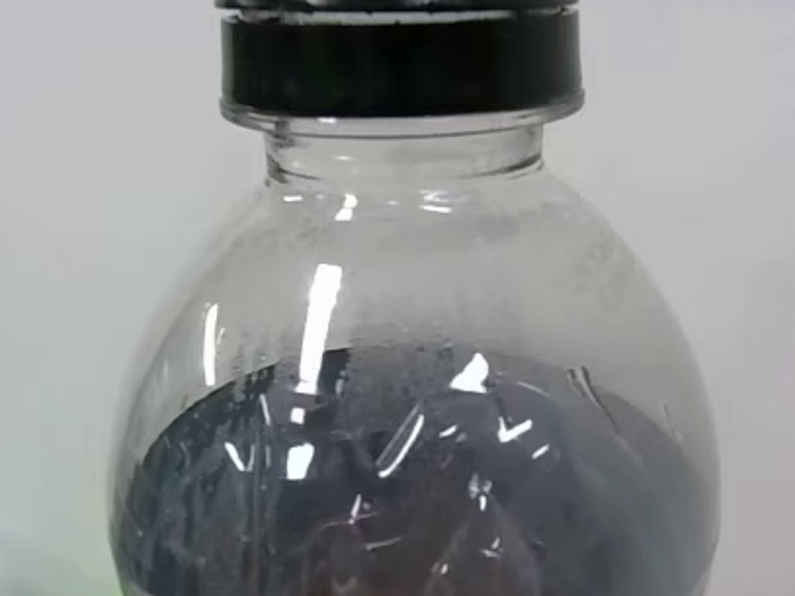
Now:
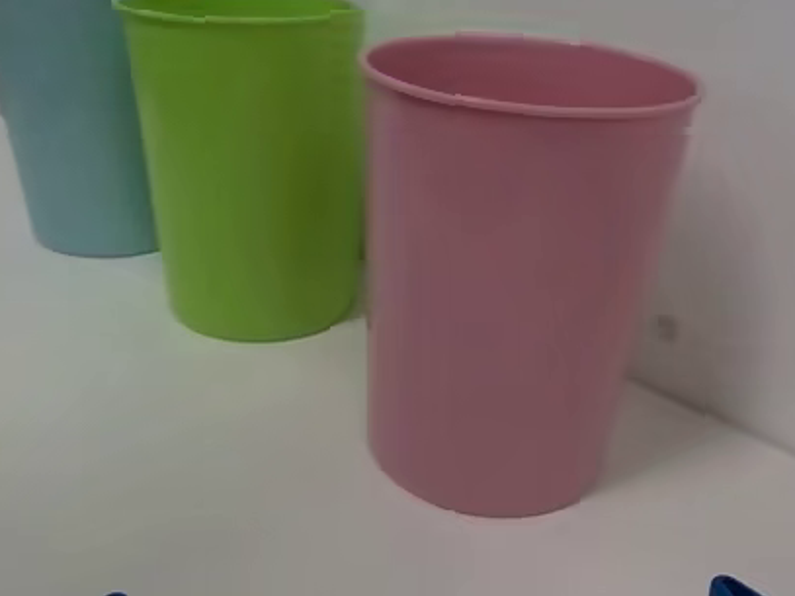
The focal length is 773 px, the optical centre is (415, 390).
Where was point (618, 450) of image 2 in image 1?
out of view
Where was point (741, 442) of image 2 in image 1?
out of view
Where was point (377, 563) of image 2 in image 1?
out of view
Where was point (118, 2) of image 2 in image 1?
out of view
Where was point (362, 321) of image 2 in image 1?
out of view
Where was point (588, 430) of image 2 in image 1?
out of view
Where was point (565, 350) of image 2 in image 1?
out of view
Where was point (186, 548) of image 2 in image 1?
out of view
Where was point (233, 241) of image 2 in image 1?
out of view
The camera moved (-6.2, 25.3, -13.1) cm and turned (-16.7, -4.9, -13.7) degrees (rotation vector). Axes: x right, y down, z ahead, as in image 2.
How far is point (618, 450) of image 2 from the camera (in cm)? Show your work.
In image 1: out of view, so can't triangulate
Depth by eye ~ 47.5 cm
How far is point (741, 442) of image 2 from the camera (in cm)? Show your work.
In image 1: out of view, so can't triangulate
Depth by eye ~ 49.1 cm
